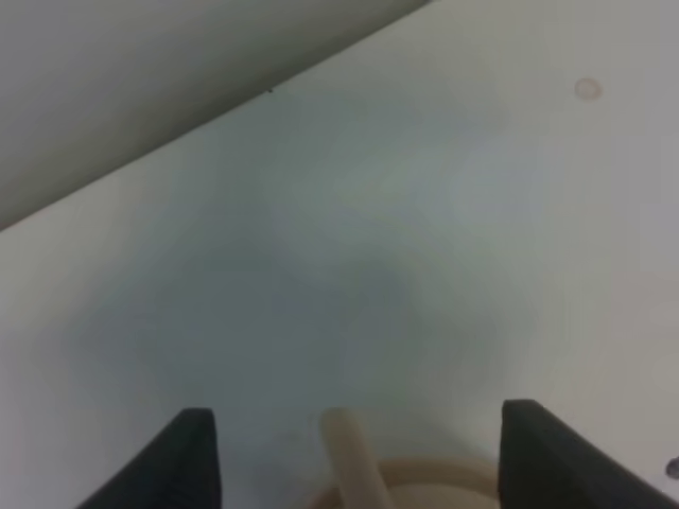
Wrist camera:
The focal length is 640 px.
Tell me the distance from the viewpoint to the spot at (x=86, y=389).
roughly 0.296 metres
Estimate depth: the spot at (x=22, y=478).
roughly 0.286 metres
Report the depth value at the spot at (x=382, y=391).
roughly 0.285 metres
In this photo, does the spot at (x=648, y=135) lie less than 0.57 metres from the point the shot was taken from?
yep
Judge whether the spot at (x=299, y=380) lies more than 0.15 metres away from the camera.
yep
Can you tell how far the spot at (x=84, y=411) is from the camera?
roughly 0.293 metres
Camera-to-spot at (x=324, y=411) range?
roughly 0.285 metres
